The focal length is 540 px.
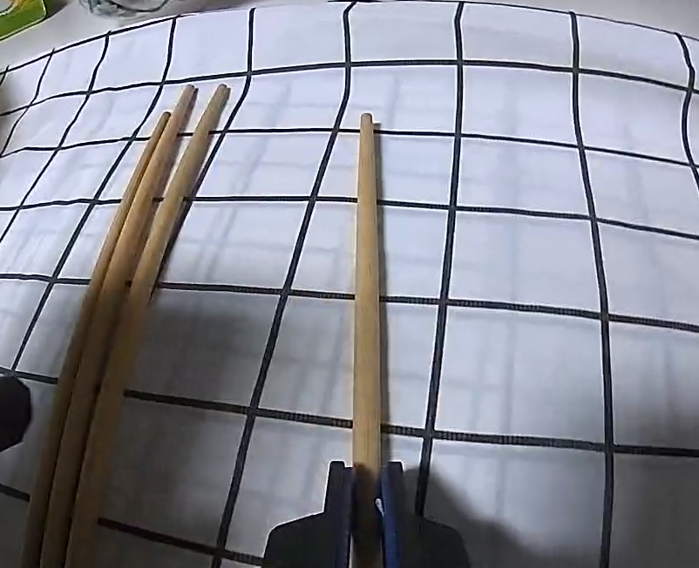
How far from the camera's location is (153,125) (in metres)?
0.23

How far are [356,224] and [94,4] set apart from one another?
9.51 inches

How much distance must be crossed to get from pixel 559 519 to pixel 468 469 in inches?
1.02

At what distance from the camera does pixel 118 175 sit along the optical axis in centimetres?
20.9

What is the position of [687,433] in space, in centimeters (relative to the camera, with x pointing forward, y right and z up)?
(11.7, 9.0, -3.7)

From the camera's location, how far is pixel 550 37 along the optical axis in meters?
0.19

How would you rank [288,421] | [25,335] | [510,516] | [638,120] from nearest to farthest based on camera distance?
[510,516] → [288,421] → [25,335] → [638,120]

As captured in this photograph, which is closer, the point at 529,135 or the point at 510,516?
the point at 510,516

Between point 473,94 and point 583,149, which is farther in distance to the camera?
point 473,94

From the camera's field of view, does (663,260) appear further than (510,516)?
Yes

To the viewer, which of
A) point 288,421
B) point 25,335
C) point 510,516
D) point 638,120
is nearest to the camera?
point 510,516

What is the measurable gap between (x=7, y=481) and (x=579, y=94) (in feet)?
0.82

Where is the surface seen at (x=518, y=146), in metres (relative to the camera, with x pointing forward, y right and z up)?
(0.188, 0.062, 0.052)

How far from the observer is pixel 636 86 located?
0.18 meters

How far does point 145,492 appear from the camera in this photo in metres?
0.13

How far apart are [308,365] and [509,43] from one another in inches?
5.89

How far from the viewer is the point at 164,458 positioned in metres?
0.13

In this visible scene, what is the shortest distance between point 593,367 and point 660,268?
1.78 inches

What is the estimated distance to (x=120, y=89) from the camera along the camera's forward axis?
0.807 feet

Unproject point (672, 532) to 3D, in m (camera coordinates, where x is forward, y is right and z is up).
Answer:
(0.103, 0.080, -0.058)

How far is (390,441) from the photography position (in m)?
0.13

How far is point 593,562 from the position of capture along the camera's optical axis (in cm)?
10.3

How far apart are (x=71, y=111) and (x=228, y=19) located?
95mm
